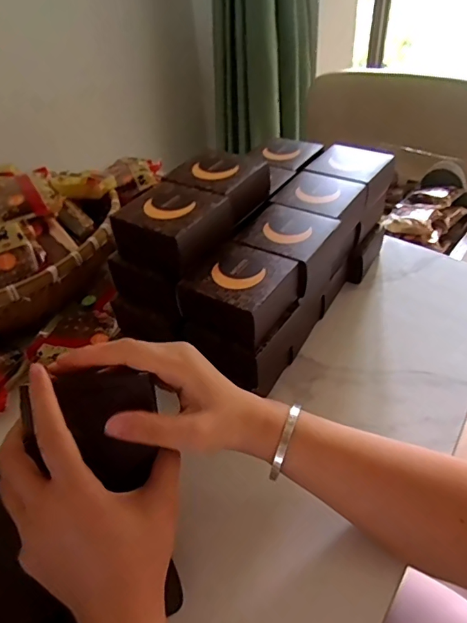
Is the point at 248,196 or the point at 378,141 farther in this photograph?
the point at 378,141

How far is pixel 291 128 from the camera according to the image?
57.15 inches

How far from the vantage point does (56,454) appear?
0.894 feet

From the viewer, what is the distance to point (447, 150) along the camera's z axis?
2.956 ft

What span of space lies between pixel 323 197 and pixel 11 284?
0.36 meters

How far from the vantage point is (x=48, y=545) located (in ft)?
0.89

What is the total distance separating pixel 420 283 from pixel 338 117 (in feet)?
1.87

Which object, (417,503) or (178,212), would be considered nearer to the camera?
(417,503)

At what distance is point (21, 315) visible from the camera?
20.87 inches

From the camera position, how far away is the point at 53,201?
22.04 inches

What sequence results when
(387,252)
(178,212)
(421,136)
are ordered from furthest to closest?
(421,136), (387,252), (178,212)

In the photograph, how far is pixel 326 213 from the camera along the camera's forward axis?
0.50m

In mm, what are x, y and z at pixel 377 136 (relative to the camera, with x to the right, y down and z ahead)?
(302, -367, 980)

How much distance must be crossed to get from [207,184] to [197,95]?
4.920 ft

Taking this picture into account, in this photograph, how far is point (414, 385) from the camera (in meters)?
0.50

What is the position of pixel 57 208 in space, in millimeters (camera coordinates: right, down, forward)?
(-221, -129, 568)

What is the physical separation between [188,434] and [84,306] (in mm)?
354

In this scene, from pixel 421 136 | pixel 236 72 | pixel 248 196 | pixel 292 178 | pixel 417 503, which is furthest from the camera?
pixel 236 72

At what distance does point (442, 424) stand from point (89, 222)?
0.48 metres

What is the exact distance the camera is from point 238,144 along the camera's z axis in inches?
58.69

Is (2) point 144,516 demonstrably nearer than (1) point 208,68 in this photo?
Yes

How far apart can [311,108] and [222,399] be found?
93.8 centimetres

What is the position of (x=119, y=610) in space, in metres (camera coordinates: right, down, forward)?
(-0.066, 0.173, 0.264)
